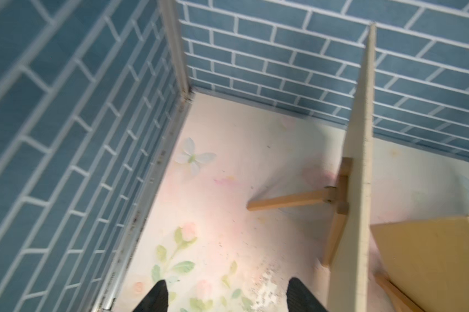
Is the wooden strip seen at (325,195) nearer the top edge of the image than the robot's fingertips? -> Yes.
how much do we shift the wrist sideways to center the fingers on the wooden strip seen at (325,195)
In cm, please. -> Just about 16.4 cm right.
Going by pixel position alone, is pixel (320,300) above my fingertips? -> No.
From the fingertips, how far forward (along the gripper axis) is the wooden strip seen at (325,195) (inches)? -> I'd say 8.0 in.
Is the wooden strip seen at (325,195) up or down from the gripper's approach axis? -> Go down.
